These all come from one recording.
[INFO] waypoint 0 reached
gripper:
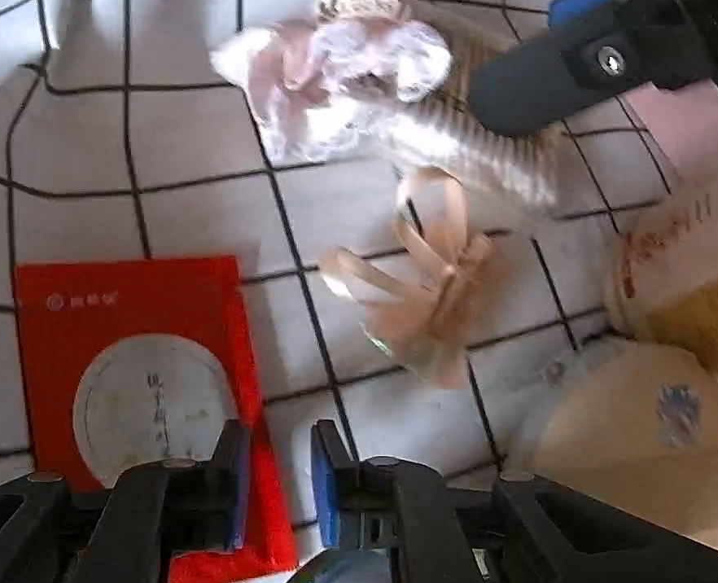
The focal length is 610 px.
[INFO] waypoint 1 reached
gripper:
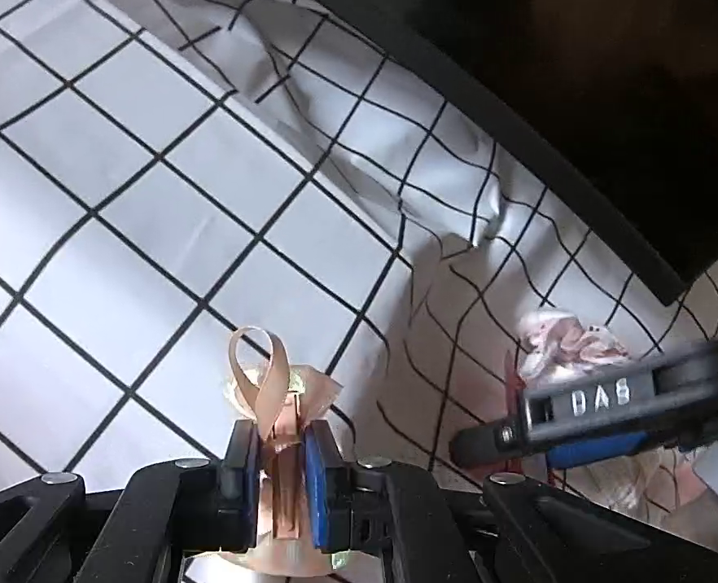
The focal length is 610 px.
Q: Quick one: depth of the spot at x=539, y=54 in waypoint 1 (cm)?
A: That's 27.4 cm.
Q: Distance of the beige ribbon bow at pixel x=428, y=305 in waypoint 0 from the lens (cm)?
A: Depth: 19.4 cm.
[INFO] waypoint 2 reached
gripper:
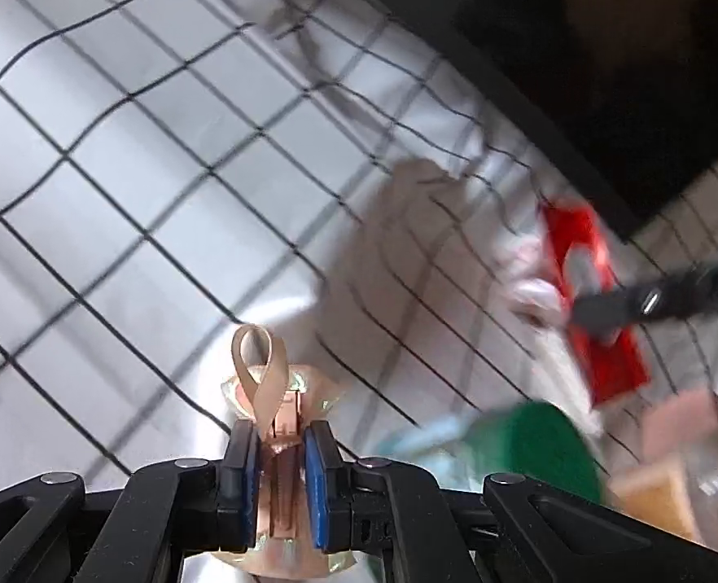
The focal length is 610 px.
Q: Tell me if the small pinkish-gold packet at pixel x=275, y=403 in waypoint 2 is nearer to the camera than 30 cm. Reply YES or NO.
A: YES
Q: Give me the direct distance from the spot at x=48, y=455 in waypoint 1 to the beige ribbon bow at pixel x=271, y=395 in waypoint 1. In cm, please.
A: Somewhere around 7.2 cm.
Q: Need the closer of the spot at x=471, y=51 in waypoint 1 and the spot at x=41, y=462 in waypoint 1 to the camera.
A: I'd say the spot at x=41, y=462 in waypoint 1.
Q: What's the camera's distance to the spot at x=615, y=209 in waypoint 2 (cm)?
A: 35.8 cm, roughly.
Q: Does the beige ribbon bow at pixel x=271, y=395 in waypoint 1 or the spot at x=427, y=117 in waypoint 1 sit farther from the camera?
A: I'd go with the spot at x=427, y=117 in waypoint 1.
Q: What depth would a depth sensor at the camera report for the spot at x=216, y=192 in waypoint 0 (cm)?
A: The depth is 18.7 cm.
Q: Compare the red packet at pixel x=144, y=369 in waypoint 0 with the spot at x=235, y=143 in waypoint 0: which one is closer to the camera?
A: Should be the red packet at pixel x=144, y=369 in waypoint 0.
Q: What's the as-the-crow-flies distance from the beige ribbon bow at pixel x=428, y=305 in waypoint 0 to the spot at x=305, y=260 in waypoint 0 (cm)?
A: Just about 4.2 cm.
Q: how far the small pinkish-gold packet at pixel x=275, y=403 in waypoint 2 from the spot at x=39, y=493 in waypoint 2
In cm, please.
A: approx 6.2 cm
